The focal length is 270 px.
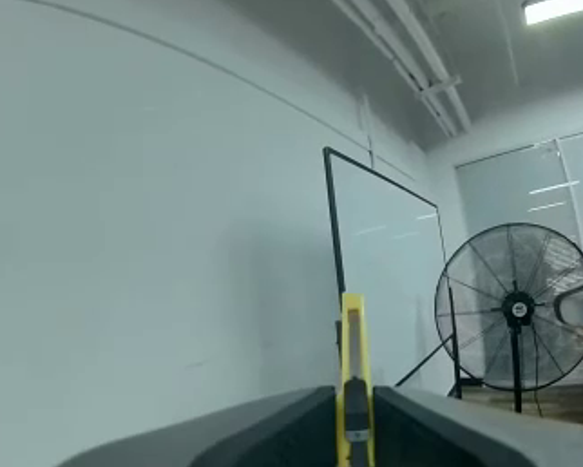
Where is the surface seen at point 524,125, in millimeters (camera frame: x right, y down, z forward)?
(2170, -1104, 1959)

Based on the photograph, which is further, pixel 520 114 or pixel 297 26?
pixel 520 114

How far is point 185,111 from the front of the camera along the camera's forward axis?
918mm

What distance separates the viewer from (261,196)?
3.512ft

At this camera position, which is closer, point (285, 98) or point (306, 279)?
point (306, 279)

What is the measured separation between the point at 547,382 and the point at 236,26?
218.4cm

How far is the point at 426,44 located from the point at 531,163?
1.544 m

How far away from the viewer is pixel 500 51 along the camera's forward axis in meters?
2.100

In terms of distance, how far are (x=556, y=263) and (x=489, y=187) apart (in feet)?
5.513

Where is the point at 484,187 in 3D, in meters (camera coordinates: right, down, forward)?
(1.848, -0.486, 2.230)

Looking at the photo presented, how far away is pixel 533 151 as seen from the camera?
6.222 ft

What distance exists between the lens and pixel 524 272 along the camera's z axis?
92.7cm

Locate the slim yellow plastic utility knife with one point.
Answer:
(350, 382)

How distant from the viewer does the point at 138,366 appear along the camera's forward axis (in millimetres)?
649

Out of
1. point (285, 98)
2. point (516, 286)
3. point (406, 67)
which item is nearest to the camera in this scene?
point (516, 286)

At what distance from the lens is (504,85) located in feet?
6.885

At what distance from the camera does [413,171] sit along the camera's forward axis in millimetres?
2344

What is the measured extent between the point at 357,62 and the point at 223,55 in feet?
4.667
